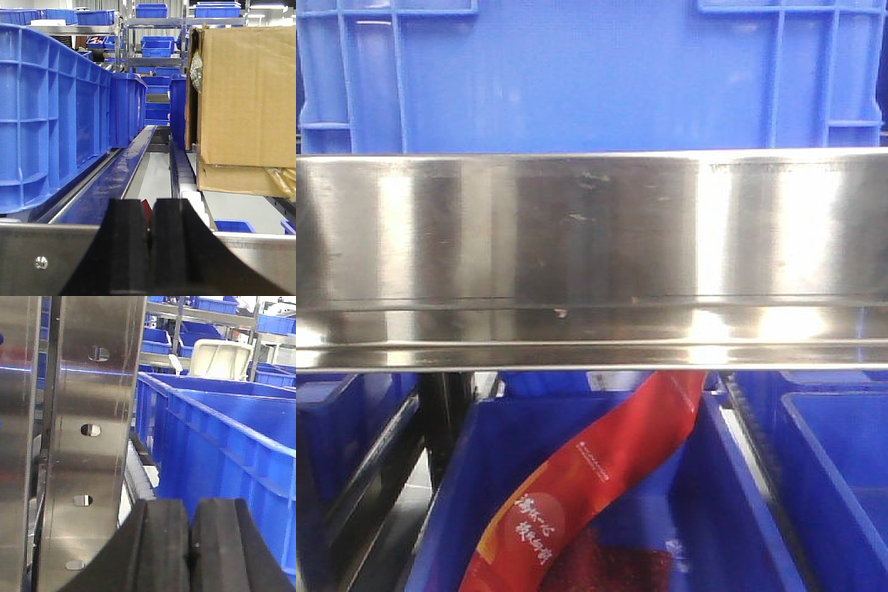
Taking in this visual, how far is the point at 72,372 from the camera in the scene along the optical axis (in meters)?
0.25

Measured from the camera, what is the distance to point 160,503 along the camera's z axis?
0.11m

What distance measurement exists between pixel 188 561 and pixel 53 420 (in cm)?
18.3

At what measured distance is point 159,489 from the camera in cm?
61.4

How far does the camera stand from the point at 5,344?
232mm

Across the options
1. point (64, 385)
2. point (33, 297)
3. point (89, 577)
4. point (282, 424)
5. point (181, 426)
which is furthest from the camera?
point (282, 424)

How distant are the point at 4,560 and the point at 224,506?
20.6cm

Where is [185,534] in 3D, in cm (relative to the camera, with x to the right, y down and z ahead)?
(0.9, 2.0, 9.8)

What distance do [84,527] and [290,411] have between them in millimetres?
526

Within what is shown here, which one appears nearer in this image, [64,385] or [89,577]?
[89,577]

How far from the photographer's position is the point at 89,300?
0.24 meters

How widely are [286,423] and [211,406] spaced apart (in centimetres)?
13.8

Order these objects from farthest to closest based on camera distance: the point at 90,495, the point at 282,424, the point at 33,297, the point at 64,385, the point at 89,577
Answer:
the point at 282,424, the point at 90,495, the point at 64,385, the point at 33,297, the point at 89,577

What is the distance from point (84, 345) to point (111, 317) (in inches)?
0.88

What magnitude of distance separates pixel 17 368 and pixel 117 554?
174 millimetres

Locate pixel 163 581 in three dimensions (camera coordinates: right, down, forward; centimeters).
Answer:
(0.3, 2.5, 8.3)

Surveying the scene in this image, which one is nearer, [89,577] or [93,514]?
[89,577]

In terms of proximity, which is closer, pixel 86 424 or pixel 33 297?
pixel 33 297

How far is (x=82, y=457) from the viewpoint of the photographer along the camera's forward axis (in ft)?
0.87

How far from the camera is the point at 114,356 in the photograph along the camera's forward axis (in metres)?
0.25

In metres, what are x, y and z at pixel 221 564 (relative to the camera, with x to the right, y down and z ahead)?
(0.015, 0.024, 0.086)

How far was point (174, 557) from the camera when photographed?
3.55 inches

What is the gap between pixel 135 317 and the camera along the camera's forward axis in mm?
244
